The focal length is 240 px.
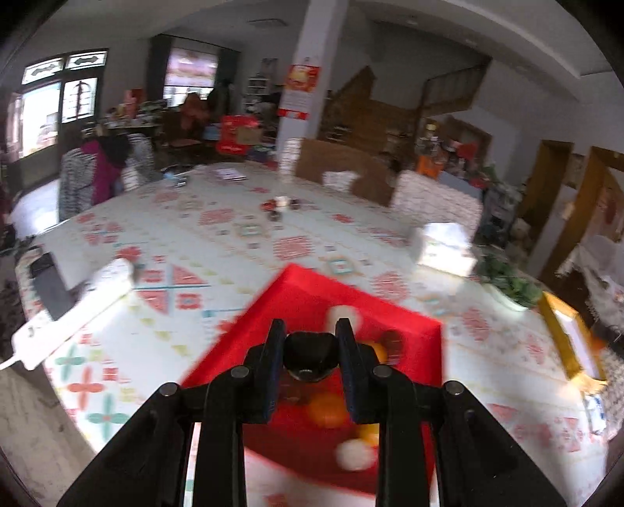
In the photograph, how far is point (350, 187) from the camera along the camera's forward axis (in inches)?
37.48

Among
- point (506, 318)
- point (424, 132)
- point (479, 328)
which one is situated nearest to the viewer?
point (479, 328)

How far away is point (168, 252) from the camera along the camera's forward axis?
347 millimetres

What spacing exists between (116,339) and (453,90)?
16.964 feet

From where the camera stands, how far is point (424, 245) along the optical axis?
450 mm

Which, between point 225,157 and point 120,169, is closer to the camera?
point 120,169

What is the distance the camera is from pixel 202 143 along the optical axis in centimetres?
284.3

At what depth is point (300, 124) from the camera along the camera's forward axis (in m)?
2.323

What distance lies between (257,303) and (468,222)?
0.998 m

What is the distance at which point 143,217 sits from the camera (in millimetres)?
417

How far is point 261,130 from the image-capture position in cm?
247.6

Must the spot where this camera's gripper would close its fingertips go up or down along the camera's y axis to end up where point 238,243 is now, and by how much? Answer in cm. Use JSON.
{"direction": "up", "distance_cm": 6.8}

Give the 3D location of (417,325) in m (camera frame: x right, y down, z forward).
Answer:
(0.146, 0.086, 0.300)

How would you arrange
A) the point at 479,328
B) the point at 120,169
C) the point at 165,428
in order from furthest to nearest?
the point at 120,169 > the point at 479,328 > the point at 165,428

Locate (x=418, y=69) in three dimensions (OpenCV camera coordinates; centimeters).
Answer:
(197.8, -356.8, 300.1)

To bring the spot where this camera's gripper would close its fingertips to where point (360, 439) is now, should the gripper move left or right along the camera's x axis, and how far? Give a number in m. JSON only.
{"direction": "right", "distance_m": 0.043}

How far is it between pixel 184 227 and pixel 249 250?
0.501 ft

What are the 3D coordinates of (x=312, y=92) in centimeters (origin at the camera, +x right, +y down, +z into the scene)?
(1.4, -183.0, 210.3)

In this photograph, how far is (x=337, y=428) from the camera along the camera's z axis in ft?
0.607

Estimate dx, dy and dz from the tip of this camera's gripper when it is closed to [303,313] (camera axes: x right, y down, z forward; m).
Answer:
(-0.010, 0.029, 0.170)

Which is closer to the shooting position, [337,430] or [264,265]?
[337,430]

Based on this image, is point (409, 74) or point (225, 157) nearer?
point (225, 157)

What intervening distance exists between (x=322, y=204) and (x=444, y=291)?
389 mm

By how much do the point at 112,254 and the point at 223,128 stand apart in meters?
2.645

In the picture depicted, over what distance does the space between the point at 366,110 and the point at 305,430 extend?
437.7 cm

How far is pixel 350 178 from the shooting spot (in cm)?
93.9

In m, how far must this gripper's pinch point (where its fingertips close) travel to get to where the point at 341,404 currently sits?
0.107
